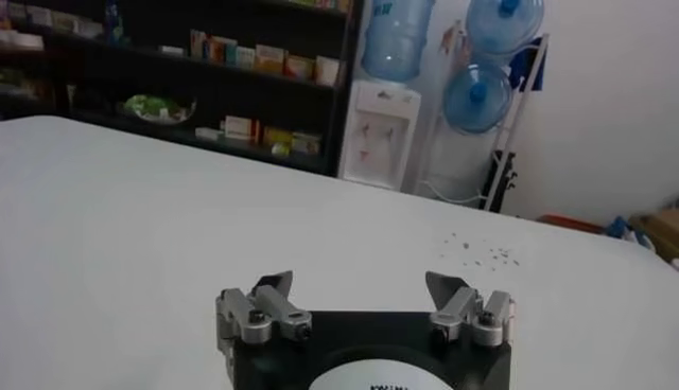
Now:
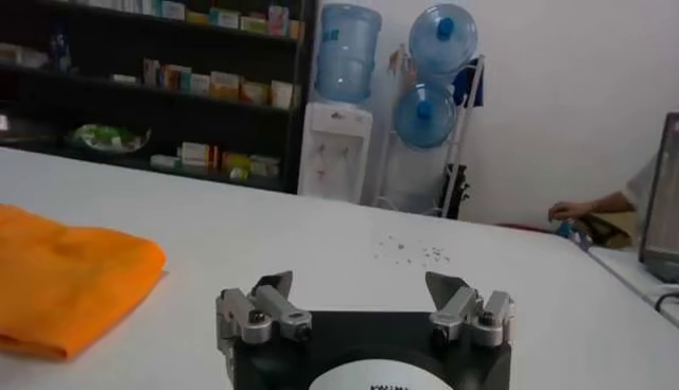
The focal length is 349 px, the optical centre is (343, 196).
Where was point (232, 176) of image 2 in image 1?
[274, 151]
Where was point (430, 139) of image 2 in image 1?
[480, 123]
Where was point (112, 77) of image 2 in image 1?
[161, 49]
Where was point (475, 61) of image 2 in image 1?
[538, 41]
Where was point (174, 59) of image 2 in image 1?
[221, 31]
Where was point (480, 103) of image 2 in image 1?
[538, 87]
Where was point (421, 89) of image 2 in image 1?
[474, 70]
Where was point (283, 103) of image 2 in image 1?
[328, 79]
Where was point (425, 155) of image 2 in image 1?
[473, 140]
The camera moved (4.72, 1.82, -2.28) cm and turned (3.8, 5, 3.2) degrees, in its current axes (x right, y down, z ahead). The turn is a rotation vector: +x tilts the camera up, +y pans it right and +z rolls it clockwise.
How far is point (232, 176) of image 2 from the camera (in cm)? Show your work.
In image 1: (274, 151)
Lens distortion: small
With the camera's turn undone = (274, 151) rotated by (-3.8, -5, -3.2) degrees = (240, 178)
Parallax in x = 240 - 232 = 8 px, too small to triangulate
Depth by eye ≈ 172.8 cm
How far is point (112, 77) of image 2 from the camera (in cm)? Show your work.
In image 1: (161, 49)
Lens distortion: small
With the camera's turn undone = (161, 49) rotated by (-3.8, -5, -3.2) degrees = (118, 80)
Parallax in x = 118 - 112 = 6 px, too small to triangulate
Depth by eye ≈ 173.3 cm
